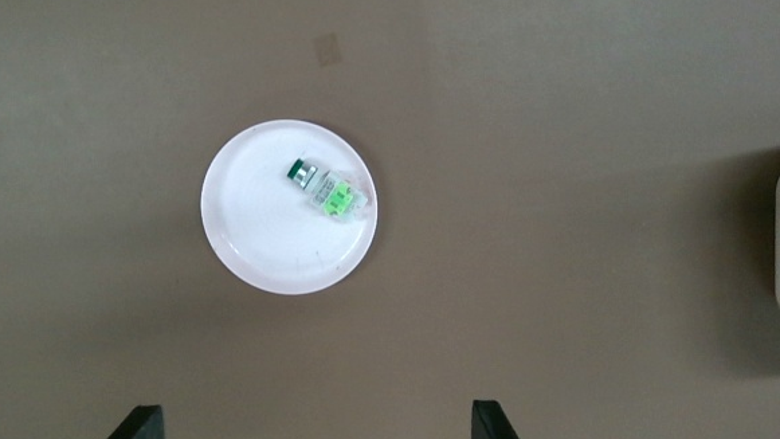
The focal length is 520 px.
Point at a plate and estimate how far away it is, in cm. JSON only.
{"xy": [277, 243], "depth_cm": 56.8}
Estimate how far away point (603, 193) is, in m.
0.544
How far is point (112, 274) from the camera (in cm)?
58.4
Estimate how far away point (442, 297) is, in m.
0.573
